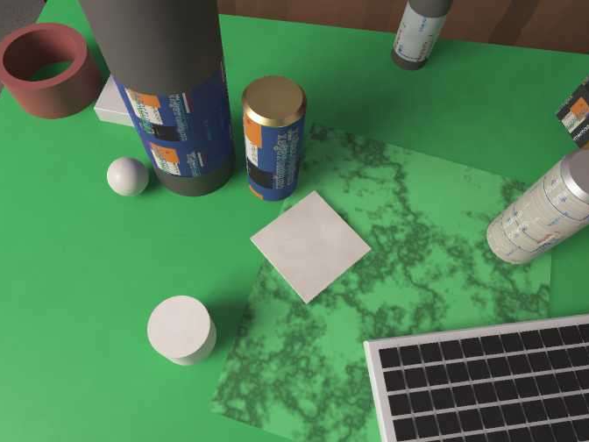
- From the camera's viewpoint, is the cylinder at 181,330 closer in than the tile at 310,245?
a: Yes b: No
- a
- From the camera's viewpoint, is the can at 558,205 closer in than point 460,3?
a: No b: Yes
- b
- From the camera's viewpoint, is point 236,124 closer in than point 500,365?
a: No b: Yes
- a
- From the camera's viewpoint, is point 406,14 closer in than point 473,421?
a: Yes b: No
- b
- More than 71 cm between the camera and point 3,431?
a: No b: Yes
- a
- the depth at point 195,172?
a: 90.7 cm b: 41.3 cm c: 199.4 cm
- b
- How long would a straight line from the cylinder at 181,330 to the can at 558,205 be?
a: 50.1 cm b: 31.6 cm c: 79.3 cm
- b
